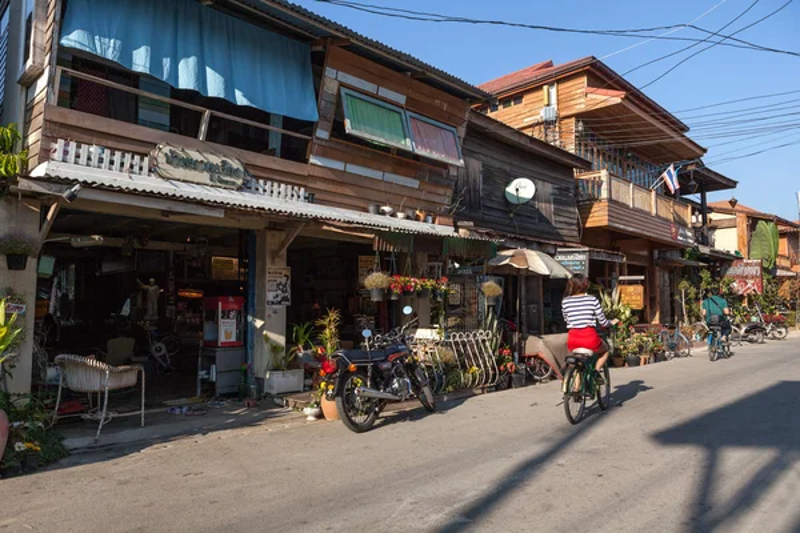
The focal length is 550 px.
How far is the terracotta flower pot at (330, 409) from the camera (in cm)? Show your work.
Edge pixels: (323, 394), (330, 421)
True size: about 38.7 cm
Size in the image = sqrt((330 - 323)^2 + (421 - 394)^2) = 28 px
Depth = focal length * true size / size in the image = 550 * 38.7 / 28 = 760.2 cm
